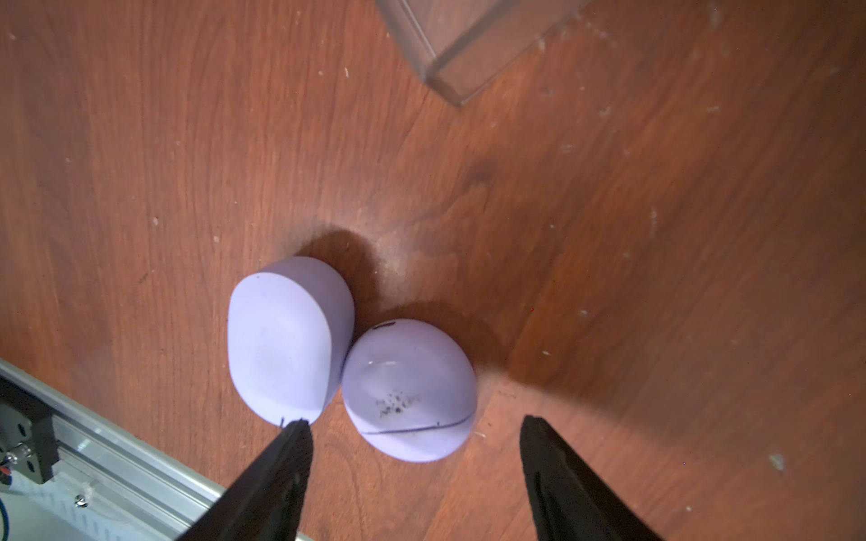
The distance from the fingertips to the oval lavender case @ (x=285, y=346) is 5.1 centimeters.
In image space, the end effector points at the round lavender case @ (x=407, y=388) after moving up.
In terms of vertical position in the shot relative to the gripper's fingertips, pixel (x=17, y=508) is further down.
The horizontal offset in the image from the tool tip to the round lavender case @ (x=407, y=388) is 0.4 centimeters to the left.
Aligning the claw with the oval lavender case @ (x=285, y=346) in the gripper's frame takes 4.4 centimeters to the left and 2.2 centimeters up.
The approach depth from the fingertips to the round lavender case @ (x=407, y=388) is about 0.6 centimeters.
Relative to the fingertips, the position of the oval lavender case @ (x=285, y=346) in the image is higher.
